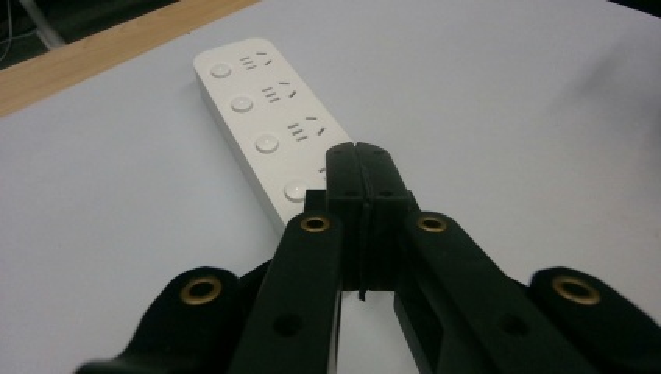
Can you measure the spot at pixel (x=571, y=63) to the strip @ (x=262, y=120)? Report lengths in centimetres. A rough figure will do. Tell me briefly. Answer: approx 32 centimetres
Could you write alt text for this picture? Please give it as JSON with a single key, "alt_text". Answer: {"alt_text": "A black robotic gripper in front of a white power strip lying on a pale surface."}
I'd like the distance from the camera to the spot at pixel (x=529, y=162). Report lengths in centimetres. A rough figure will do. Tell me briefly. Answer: Roughly 26 centimetres.
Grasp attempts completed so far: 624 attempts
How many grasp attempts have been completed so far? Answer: So far, 624 grasp attempts have been completed.
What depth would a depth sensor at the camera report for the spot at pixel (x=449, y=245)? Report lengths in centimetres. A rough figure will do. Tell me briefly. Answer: Somewhere near 7 centimetres.
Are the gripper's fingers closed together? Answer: Yes, the two fingertips are pressed together.
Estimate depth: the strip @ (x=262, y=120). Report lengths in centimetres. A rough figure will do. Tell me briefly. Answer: Approximately 23 centimetres.
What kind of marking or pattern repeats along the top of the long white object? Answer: Groups of narrow socket slots
